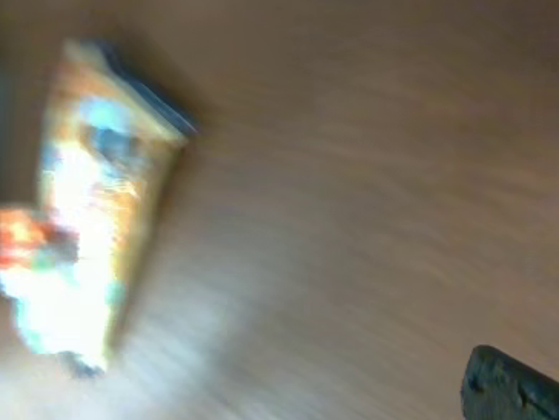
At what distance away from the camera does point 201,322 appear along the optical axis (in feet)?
1.02

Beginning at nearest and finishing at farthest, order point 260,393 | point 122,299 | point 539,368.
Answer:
1. point 539,368
2. point 260,393
3. point 122,299

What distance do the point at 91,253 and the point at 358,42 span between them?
0.755 ft

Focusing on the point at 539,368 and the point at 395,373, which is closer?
the point at 539,368

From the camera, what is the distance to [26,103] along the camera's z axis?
50.6cm

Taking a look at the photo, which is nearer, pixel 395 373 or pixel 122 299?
pixel 395 373

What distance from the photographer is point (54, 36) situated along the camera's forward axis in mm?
449

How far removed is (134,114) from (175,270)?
0.345ft

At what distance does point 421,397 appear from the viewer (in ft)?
0.70

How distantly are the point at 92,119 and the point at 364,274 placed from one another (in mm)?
209

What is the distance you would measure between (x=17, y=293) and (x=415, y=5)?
37.6 centimetres

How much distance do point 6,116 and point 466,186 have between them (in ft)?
1.76

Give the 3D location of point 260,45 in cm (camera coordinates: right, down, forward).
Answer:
(-1.1, -8.9, 26.7)

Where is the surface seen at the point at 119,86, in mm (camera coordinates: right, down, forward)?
(-108, -82, 320)

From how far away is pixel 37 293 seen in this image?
1.268 ft

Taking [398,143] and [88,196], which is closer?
[398,143]

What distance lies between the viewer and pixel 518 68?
18.3cm

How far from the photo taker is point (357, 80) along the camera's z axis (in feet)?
0.74

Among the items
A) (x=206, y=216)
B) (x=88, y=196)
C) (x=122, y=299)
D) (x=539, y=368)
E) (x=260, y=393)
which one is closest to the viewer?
(x=539, y=368)

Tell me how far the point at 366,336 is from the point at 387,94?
0.349ft

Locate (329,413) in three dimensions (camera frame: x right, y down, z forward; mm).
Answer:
(23, 97, 247)

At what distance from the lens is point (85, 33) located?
0.41m

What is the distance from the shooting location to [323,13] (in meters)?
0.24
